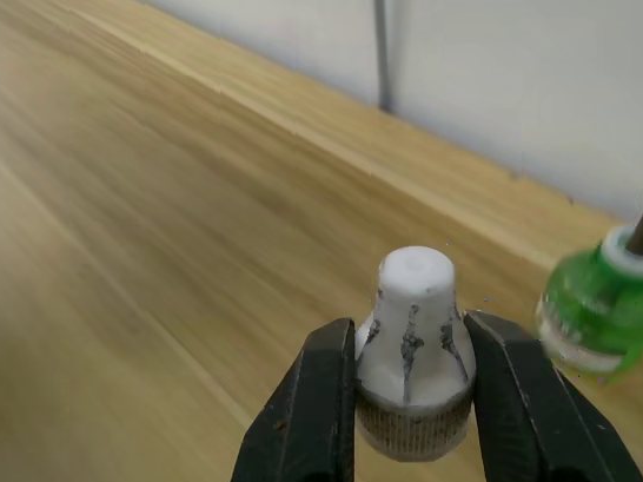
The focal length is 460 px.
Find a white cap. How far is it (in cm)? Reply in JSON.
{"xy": [413, 348], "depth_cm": 8.0}
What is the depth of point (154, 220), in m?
0.228
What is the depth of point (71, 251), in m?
0.215
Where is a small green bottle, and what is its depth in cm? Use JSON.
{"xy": [602, 311], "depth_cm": 15.1}
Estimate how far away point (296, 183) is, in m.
0.246
